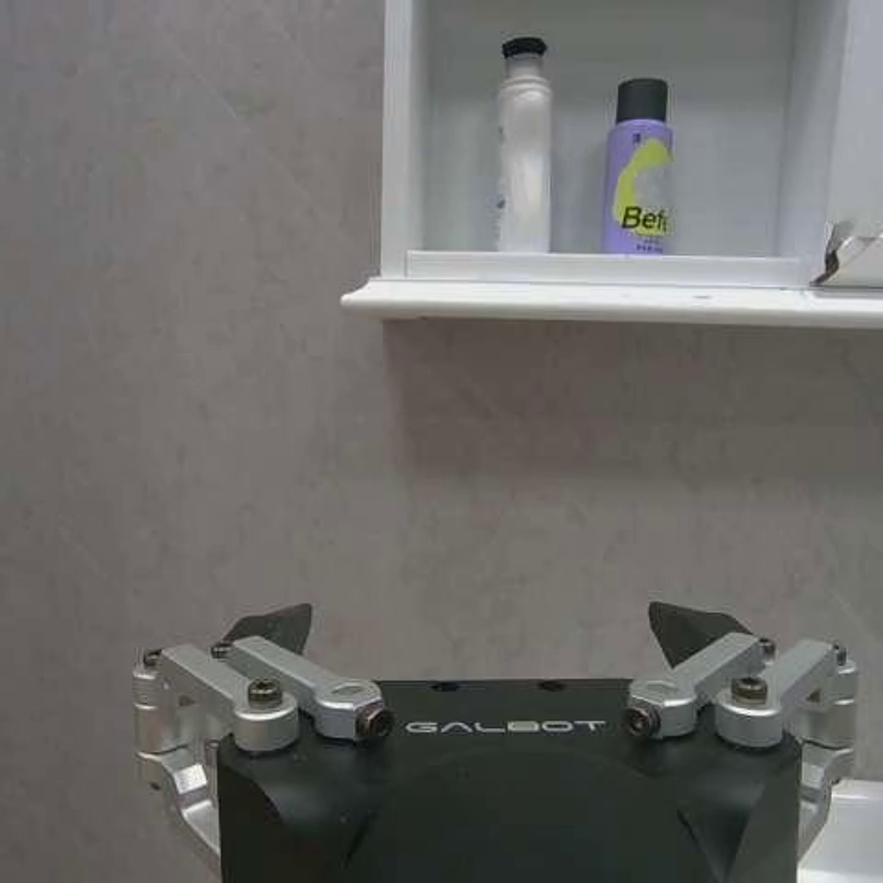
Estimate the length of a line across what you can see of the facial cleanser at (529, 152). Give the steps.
True size ~ 3.5 cm
Edge pixels: (499, 152), (550, 152)
Size in pixels = 550 - 499 = 51 px
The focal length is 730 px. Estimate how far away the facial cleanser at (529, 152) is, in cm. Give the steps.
Depth = focal length * true size / size in pixels = 730 * 3.5 / 51 = 50.1 cm
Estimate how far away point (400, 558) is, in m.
0.61
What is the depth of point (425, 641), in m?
0.62
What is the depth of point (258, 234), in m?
0.59
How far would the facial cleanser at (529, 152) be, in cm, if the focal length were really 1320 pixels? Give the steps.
Depth = focal length * true size / size in pixels = 1320 * 3.5 / 51 = 90.6 cm
